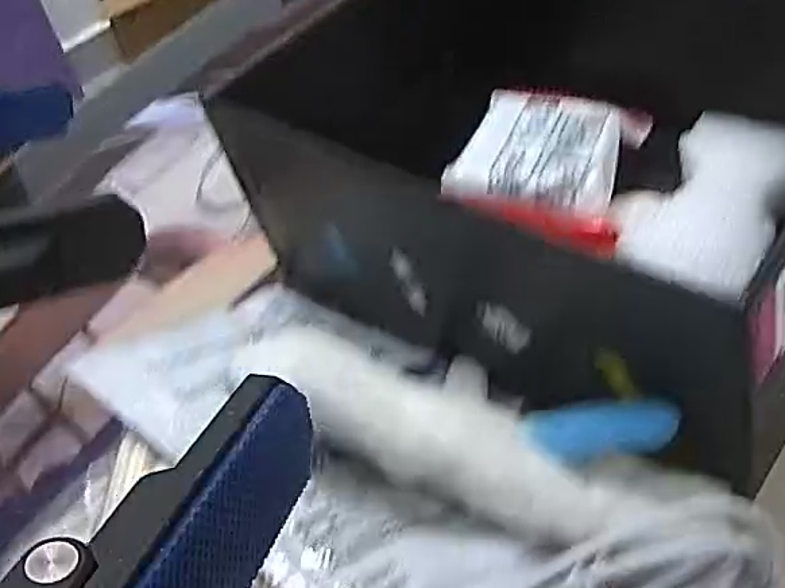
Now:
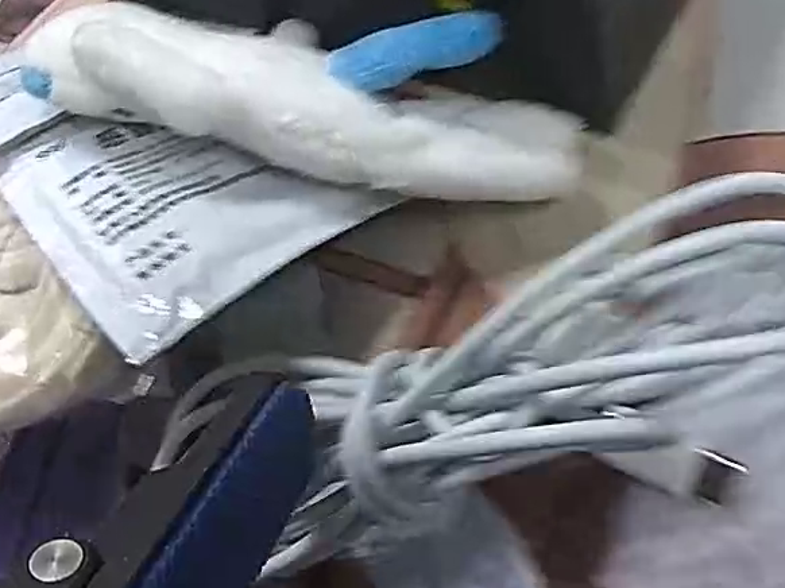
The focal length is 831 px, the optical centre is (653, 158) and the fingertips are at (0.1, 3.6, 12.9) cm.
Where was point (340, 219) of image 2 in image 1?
[535, 568]
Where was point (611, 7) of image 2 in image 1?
[766, 412]
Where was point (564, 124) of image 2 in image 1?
[718, 493]
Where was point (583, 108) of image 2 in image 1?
[732, 477]
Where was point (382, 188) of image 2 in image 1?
[572, 549]
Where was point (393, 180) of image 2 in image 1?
[581, 543]
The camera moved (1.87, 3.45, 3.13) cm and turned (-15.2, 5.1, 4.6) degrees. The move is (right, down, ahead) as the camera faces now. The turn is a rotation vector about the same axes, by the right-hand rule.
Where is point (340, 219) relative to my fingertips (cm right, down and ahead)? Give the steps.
In image 1: (535, 568)
Lens distortion: noticeable, but triangulation still works here
Without the rotation = (535, 568) rotated by (15.2, -5.1, -4.6) degrees = (495, 334)
Parallax in x = 495 - 340 = 155 px
Pixels from centre = 495 - 653 = -158 px
Depth = (focal length · move right - pixels from centre · move ahead) / parallax = (831 · 1.87 - (-158) · 3.13) / 155 = (1553.97 - (-494.54)) / 155 = 2048.51 / 155 = 13.2 cm
Right of the camera ≈ -5.3 cm
Down from the camera ≈ 1.0 cm
Offset = (right, down, depth) - fingertips = (-5.3, 1.0, 13.2) - (0.1, 3.6, 12.9) = (-5.4, -2.6, 0.3) cm
Would closing now pinch that exact spot? no
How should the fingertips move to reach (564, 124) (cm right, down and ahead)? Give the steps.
In image 1: (718, 493)
Lens distortion: too large to triangulate
Depth ≈ 16.0 cm
Right of the camera = (x - centre x) · depth / focal length = (564 - 653) · 16.0 / 831 = -1.7 cm
Down from the camera = (y - centre y) · depth / focal length = (124 - 158) · 16.0 / 831 = -0.7 cm
Offset = (right, down, depth) - fingertips = (-1.7, -0.7, 16.0) - (0.1, 3.6, 12.9) = (-1.8, -4.3, 3.1) cm
Would closing now pinch that exact spot? no
